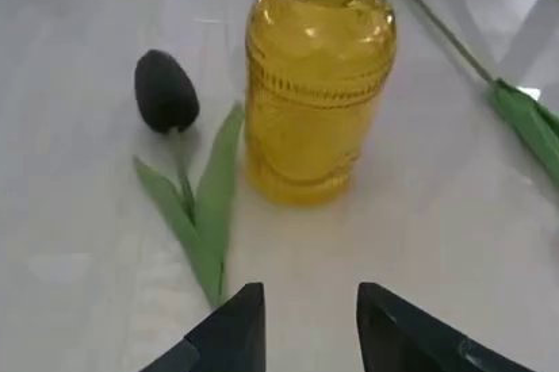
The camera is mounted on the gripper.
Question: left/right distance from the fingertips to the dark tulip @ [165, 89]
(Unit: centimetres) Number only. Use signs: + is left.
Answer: 7.0

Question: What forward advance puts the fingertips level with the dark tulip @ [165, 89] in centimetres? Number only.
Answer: 16.0

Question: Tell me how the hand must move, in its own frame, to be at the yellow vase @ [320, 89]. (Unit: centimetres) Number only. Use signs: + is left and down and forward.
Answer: -1.0, -4.8, 9.3

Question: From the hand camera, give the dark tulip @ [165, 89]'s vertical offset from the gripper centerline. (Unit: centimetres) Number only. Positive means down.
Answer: -4.5

